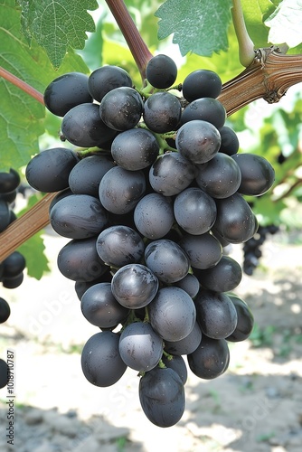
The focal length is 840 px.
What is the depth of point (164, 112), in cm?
36.9
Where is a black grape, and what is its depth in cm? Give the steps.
Location: (162, 396)
Endpoints: (156, 367), (167, 426)
Size in pixels = sqrt((167 - 156)**2 + (426 - 367)**2) = 60 px
Physical size ~ 2.6 cm
Depth = focal length * physical size / size in pixels = 840 * 2.6 / 60 = 36.4 cm
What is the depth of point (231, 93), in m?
0.41
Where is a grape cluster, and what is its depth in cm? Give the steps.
Location: (151, 223)
Endpoints: (121, 69), (173, 424)
Size in pixels = sqrt((173 - 121)**2 + (424 - 69)**2) = 359 px
Physical size ~ 15.8 cm
Depth = focal length * physical size / size in pixels = 840 * 15.8 / 359 = 37.0 cm
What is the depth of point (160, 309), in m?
0.36
